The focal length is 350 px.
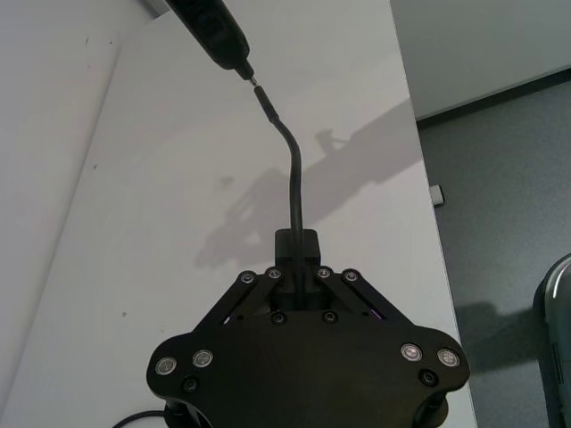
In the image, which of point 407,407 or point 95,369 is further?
point 95,369

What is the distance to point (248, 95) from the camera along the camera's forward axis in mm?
438

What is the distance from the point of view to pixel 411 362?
0.101 metres

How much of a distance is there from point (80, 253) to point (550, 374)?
2.854ft

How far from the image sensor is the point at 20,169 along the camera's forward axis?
47.6 centimetres

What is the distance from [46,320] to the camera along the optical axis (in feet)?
1.339

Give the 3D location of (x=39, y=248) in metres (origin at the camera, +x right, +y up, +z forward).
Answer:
(-0.338, -0.046, 0.480)

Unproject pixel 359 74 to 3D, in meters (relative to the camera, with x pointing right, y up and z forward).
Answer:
(0.080, 0.149, 0.369)

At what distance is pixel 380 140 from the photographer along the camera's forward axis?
0.320 metres

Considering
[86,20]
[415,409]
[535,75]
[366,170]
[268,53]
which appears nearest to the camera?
[415,409]

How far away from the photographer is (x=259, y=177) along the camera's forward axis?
36.9 cm

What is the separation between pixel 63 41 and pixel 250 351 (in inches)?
27.53

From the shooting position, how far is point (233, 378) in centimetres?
9.8

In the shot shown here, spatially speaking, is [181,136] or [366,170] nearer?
[366,170]

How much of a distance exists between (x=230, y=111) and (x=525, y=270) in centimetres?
76.1

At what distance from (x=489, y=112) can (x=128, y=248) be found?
108.8 centimetres

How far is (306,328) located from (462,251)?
0.881 meters

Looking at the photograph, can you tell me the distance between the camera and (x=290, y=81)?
41.3cm

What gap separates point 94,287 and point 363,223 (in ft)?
1.040

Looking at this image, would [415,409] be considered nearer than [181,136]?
Yes

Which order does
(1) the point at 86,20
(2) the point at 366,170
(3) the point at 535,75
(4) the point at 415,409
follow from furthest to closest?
1. (3) the point at 535,75
2. (1) the point at 86,20
3. (2) the point at 366,170
4. (4) the point at 415,409

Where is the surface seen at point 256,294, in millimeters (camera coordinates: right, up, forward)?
(-11, -32, 139)

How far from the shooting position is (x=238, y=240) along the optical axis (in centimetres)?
34.5
